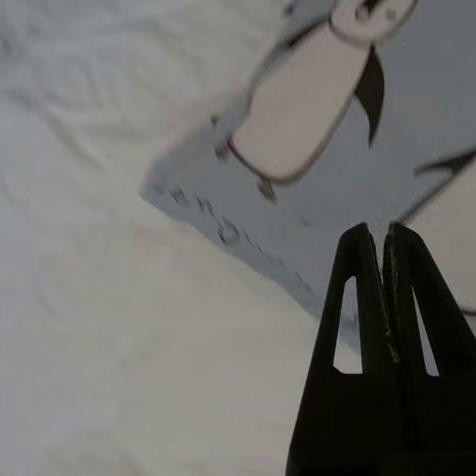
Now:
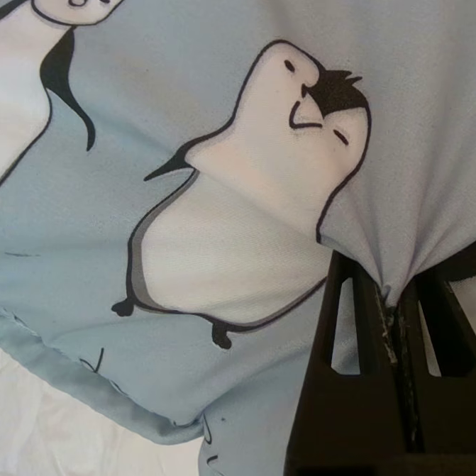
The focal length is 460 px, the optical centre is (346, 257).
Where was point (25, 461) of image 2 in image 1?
out of view
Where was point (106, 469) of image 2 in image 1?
out of view
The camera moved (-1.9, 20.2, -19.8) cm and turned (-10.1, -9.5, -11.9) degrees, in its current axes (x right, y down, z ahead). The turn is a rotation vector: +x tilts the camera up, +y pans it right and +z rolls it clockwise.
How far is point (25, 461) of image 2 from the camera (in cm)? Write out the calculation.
Match in image 1: out of view, so can't triangulate
Depth ≈ 80.5 cm
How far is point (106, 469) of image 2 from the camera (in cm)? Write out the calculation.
Match in image 1: out of view, so can't triangulate
Depth ≈ 71.1 cm
